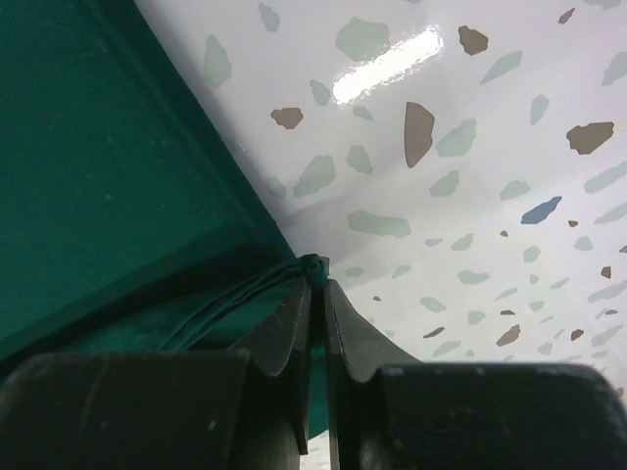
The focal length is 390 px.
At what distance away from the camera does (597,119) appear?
5.99 inches

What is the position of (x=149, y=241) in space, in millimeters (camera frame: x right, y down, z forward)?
(-75, 0, 167)

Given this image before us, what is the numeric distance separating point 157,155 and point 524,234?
171 millimetres

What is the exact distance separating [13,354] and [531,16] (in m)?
0.286

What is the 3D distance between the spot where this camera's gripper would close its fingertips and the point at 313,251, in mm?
37

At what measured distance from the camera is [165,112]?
0.132 metres

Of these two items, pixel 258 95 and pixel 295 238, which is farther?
pixel 295 238

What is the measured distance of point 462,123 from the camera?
0.486 feet

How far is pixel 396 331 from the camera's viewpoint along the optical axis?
234 mm

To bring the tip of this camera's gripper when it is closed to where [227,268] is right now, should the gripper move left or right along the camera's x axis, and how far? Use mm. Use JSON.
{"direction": "left", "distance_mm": 43}

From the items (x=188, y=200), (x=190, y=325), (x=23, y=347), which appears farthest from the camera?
(x=23, y=347)

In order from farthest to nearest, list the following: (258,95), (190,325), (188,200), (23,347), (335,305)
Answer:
1. (23,347)
2. (190,325)
3. (188,200)
4. (258,95)
5. (335,305)

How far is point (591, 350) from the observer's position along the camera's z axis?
0.894ft

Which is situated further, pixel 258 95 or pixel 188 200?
pixel 188 200

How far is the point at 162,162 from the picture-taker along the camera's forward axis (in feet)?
0.471

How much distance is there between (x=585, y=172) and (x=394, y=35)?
0.109m

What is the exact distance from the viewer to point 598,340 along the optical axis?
0.264 metres

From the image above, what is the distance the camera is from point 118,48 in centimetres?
11.8

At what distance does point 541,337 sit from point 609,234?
8.9 cm

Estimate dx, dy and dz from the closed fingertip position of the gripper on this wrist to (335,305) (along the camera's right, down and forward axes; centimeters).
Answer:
(0.5, 0.1, -3.8)

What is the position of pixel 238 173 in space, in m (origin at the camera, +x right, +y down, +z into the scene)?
(-0.032, -0.026, 0.150)

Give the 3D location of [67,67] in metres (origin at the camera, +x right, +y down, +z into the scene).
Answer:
(-0.080, -0.055, 0.120)

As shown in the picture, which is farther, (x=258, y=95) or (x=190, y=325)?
(x=190, y=325)

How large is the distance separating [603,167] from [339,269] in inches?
5.02

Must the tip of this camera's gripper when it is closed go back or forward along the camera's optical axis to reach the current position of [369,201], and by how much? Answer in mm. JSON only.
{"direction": "forward", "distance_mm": 19}

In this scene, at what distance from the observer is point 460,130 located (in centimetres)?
15.0

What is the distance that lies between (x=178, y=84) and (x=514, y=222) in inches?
6.21
